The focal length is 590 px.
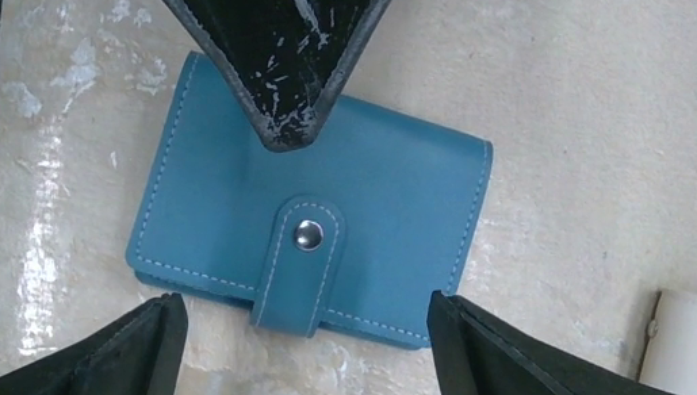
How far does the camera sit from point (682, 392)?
214mm

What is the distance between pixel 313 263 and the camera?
0.184 m

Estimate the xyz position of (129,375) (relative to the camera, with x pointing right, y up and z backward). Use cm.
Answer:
(-3.9, -3.1, -10.2)

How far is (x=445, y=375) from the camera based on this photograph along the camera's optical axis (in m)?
0.135

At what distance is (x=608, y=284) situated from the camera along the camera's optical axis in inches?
9.01

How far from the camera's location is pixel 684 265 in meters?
0.234

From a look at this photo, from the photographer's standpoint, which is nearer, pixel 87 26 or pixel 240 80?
pixel 240 80

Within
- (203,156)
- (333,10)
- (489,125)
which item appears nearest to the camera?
(333,10)

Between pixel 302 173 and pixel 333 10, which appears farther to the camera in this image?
pixel 302 173

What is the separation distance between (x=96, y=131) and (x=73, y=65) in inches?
0.94

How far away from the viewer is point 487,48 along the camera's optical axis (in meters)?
0.217

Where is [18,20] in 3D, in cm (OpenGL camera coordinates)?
(-11.2, 6.0, -19.0)

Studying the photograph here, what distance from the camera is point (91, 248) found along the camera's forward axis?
19.7cm

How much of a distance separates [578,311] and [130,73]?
0.185m

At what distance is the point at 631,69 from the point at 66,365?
218 mm

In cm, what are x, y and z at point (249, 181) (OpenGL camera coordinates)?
(-3.1, 0.5, -18.1)

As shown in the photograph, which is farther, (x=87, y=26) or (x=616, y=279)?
(x=616, y=279)

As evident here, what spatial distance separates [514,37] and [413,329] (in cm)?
11.3

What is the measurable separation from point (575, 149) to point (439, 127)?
6.2cm

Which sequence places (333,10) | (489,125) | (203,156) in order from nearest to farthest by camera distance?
(333,10) → (203,156) → (489,125)

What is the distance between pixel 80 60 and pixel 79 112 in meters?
0.018

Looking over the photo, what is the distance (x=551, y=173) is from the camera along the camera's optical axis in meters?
0.223

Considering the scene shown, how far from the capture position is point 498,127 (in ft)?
0.719
